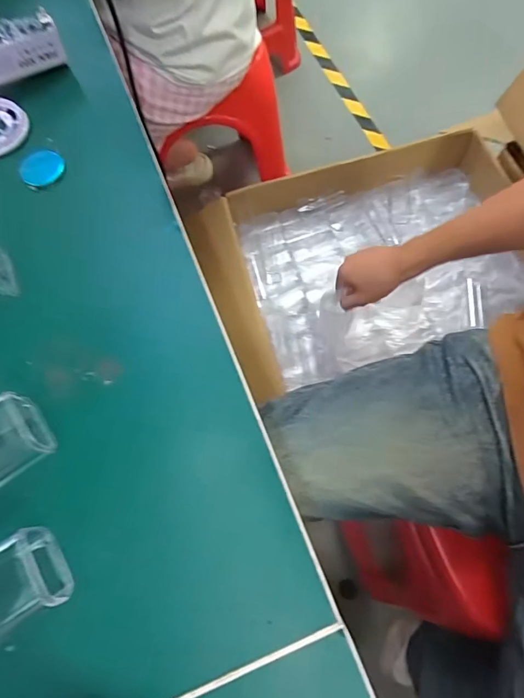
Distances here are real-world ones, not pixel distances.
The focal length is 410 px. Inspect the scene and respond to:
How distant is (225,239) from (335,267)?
0.220 metres

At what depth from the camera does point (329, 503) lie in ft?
1.337

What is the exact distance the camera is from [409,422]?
1.280ft

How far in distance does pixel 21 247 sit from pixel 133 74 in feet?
1.390

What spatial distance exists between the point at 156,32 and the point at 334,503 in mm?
633

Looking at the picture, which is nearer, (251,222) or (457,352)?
(457,352)

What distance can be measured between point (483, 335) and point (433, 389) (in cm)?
8.9

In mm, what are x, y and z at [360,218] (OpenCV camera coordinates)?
(200, -266, 835)

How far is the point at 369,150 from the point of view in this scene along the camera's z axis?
1.222 metres

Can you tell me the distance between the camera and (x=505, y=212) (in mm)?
424

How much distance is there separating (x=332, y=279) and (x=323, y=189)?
0.189 m

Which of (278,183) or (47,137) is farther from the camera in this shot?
(278,183)

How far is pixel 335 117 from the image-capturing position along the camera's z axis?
126.1 centimetres

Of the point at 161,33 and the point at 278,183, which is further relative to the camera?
the point at 278,183

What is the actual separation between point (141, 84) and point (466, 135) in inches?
23.39

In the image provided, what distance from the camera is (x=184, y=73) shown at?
0.607m

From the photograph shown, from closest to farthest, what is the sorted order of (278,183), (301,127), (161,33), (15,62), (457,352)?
(15,62)
(457,352)
(161,33)
(278,183)
(301,127)

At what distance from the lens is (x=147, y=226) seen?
342 millimetres

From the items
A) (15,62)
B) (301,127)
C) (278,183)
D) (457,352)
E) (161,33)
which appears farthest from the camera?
(301,127)

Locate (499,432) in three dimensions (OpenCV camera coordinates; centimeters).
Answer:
(22.1, 7.7, 38.2)

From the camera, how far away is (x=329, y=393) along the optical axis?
42.8 cm

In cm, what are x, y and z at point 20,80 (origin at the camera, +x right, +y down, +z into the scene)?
(-19.6, -21.7, 33.2)

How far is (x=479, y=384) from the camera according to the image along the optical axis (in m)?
0.389
